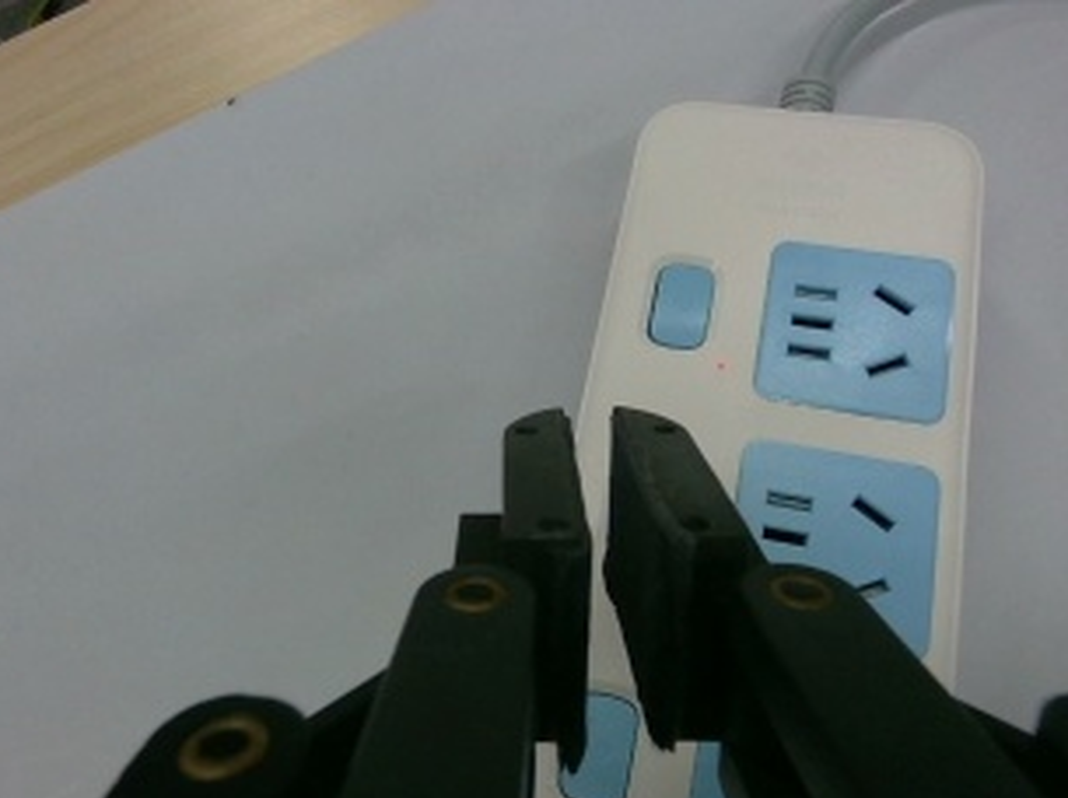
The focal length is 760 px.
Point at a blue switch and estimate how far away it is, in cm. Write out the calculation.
Pixel: (681, 302)
Edges: (652, 301), (707, 310)
Apparent span = sqrt((707 - 652)**2 + (310 - 301)**2) = 56 px
Real span ~ 1.1 cm
Depth = focal length * real span / apparent span = 760 * 1.1 / 56 = 14.9 cm
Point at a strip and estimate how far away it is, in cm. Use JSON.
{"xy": [793, 194], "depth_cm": 15.5}
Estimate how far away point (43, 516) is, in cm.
18.9
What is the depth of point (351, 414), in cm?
18.6
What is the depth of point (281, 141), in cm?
21.8
